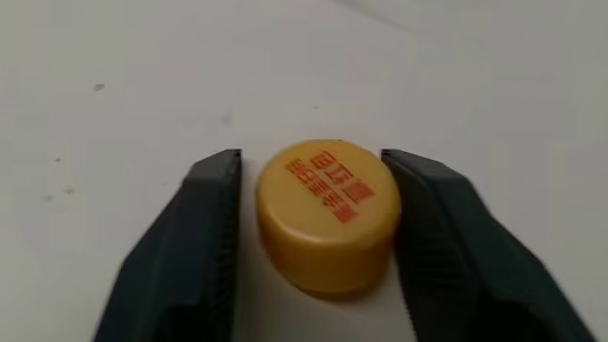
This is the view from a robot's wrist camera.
Would you mind estimating how wide the yellow cap at <327, 213> is?
(A) 27 millimetres (B) 43 millimetres
Answer: A
Looking at this photo, what's the depth of the yellow cap at <327, 213>?
(A) 87 millimetres (B) 43 millimetres (C) 22 millimetres
Answer: A
